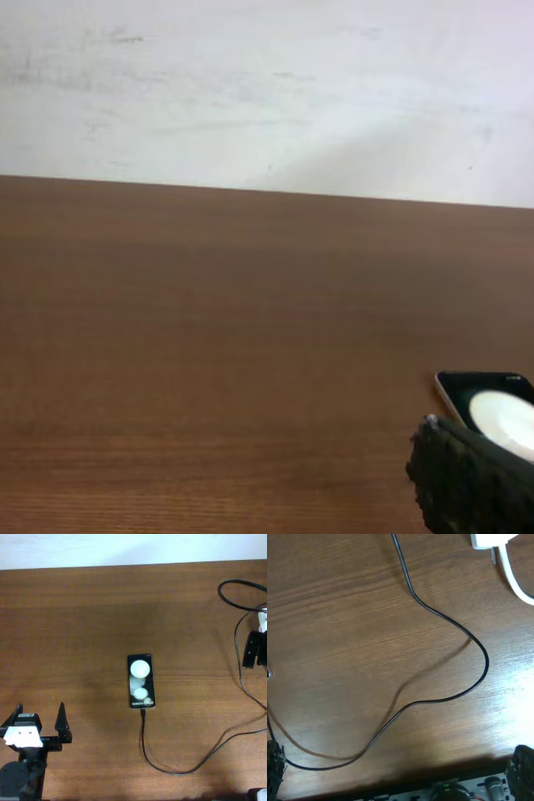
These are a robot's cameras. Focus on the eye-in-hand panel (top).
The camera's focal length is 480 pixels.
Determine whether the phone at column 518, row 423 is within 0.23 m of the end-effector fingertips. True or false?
False.
